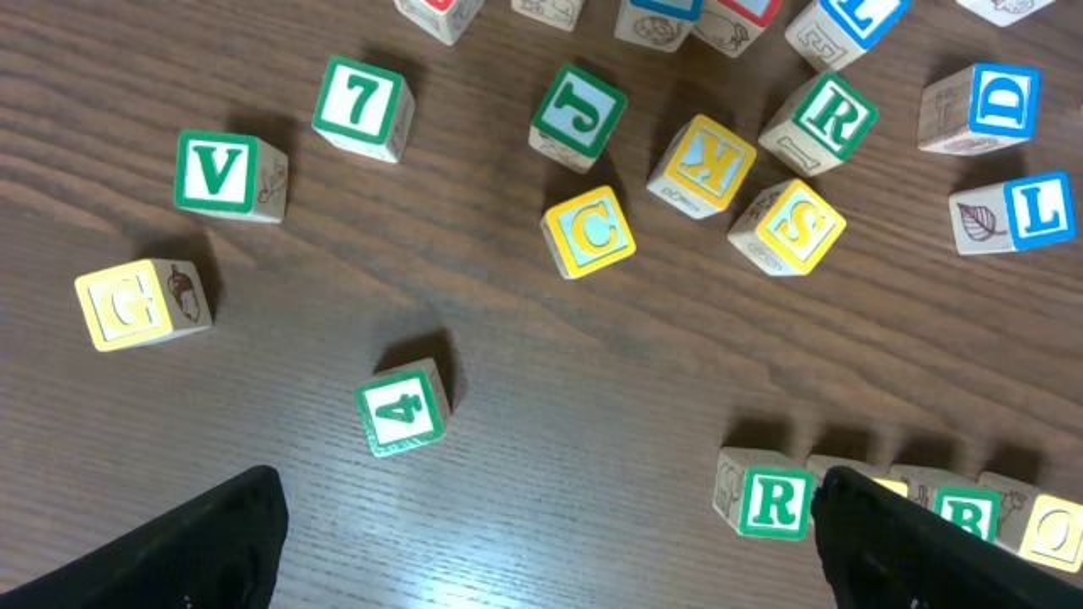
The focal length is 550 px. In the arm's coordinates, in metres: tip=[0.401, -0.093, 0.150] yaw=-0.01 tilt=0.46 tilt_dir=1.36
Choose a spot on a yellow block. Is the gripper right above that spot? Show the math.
Yellow block: pixel (122, 298)
Where the gripper would land: (509, 377)
Gap right in the image ≈ -0.150 m
Gap up in the image ≈ 0.034 m
Image right, in the arm's axes = (cos(yaw), sin(yaw)) = (cos(-0.01), sin(-0.01)) = (1.000, -0.010)
Image up, in the arm's axes = (-sin(yaw), cos(yaw)) = (0.010, 1.000)
Move = gap right × image right + gap up × image up = -0.150 × (1.000, -0.010) + 0.034 × (0.010, 1.000) = (-0.150, 0.036) m
Goal = tip + move = (0.401, -0.093) + (-0.150, 0.036) = (0.251, -0.057) m
Distance to move = √((-0.150)² + 0.036²) = 0.154 m
Lined up (within 0.02 m)? 0.154 ≥ 0.02, so no
